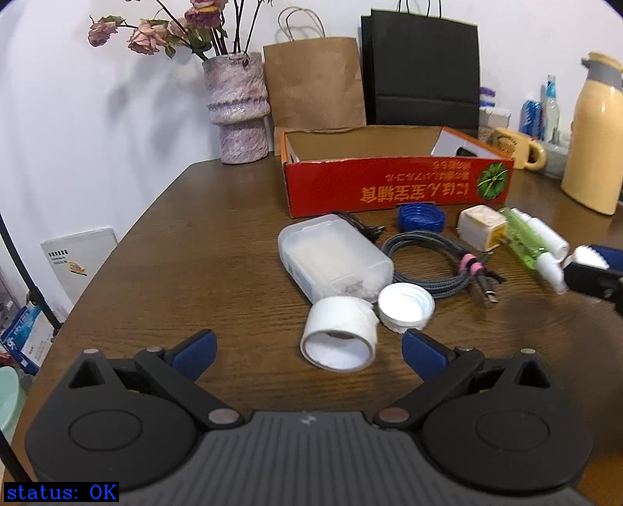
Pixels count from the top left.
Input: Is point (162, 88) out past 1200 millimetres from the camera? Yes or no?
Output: no
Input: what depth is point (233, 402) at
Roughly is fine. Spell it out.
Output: one hundred sixty-three millimetres
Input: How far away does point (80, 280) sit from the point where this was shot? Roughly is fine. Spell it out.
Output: eight hundred seventy-two millimetres
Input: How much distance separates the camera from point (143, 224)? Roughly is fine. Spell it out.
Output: three hundred ninety-three millimetres
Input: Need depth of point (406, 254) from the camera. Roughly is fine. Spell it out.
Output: two hundred seventy-seven millimetres
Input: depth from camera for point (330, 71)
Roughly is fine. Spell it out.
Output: five hundred twenty-six millimetres
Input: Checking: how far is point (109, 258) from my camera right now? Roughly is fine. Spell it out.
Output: three hundred nineteen millimetres
